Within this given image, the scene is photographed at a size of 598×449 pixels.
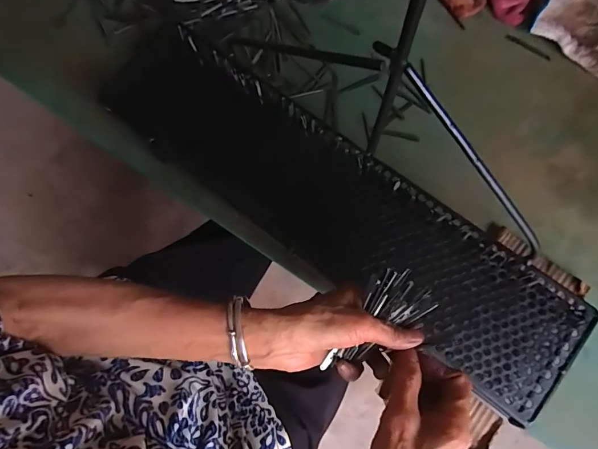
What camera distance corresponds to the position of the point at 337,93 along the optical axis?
544 mm

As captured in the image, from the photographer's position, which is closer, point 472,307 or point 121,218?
point 472,307

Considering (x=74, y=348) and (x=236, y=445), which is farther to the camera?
(x=236, y=445)

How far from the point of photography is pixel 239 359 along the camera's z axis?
0.977ft

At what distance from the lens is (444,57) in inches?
21.68

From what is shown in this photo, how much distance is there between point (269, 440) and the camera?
17.30 inches

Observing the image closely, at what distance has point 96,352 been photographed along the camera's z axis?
12.52 inches

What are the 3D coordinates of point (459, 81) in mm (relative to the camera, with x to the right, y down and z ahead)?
(225, -199, 544)

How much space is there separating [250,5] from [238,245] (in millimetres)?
351

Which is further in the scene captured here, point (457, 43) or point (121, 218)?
point (121, 218)

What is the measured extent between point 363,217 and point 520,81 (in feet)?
1.06

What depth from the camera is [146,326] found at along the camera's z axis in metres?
0.31

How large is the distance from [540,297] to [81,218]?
45.29 inches

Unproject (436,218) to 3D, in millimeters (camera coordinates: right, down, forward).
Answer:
(153, -6, 425)

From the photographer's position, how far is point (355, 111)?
0.54 metres

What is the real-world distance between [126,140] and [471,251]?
44.5 cm

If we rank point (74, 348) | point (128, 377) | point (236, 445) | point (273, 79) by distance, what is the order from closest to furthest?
1. point (74, 348)
2. point (128, 377)
3. point (236, 445)
4. point (273, 79)

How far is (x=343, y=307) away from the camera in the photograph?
314 millimetres

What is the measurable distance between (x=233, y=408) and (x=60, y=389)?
23.2cm

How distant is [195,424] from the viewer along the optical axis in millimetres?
376

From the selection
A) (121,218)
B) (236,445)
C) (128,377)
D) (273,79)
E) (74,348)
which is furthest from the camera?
(121,218)

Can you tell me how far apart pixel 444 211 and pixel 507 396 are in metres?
0.20

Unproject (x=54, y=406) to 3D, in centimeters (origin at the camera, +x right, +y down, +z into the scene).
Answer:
(-17.3, 12.9, 26.4)
